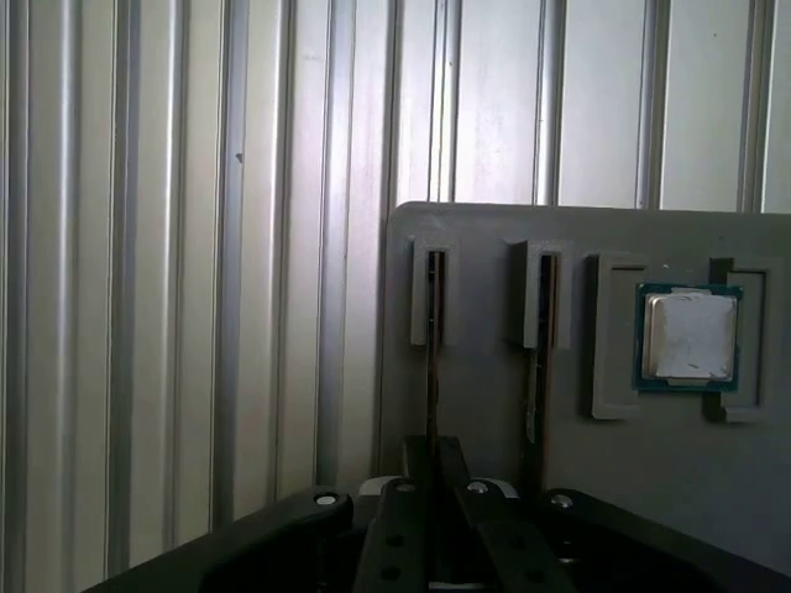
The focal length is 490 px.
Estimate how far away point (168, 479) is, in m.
0.185
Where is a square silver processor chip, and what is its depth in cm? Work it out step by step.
Location: (690, 324)
Edge pixels: (687, 384), (691, 290)
Apparent span = √((691 - 687)² + (384 - 290)²) = 94 px
Physical span ≈ 3.3 cm
Distance from the camera = focal length × physical span / apparent span = 490 × 3.3 / 94 = 17.2 cm
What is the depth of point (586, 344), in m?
0.176
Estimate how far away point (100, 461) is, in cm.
18.4
